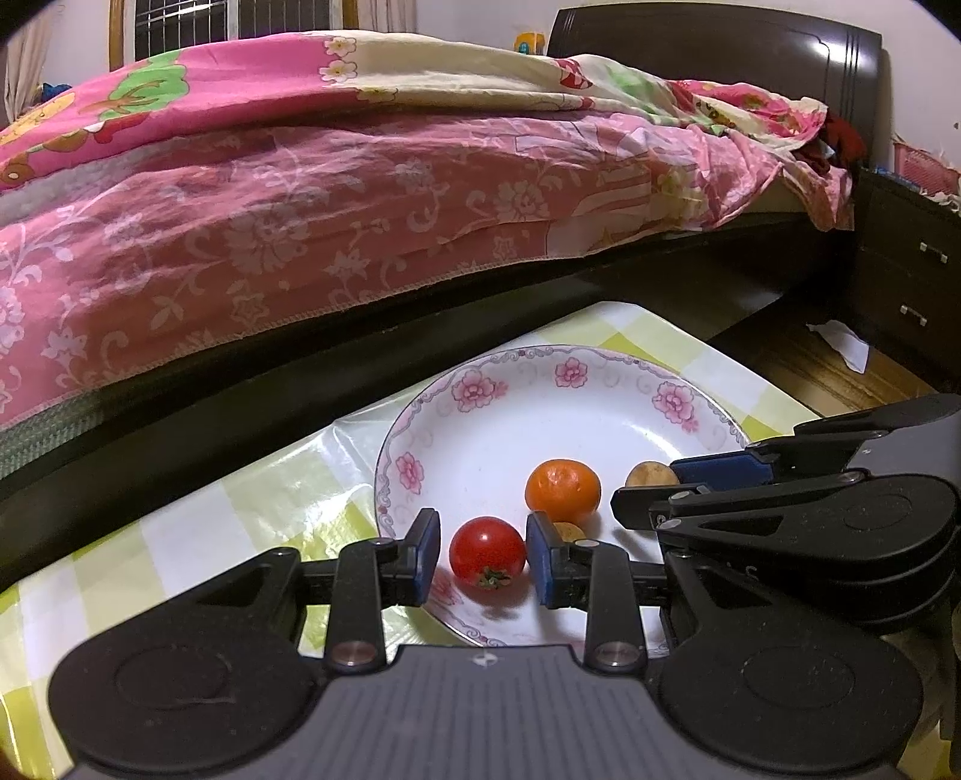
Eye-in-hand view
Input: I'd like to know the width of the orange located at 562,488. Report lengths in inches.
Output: 1.3 in
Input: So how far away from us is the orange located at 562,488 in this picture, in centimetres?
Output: 18.4 cm
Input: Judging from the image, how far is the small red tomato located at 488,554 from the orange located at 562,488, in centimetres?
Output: 4.5 cm
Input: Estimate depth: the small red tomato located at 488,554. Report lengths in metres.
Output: 0.159 m
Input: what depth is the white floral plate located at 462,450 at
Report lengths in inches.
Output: 9.0 in
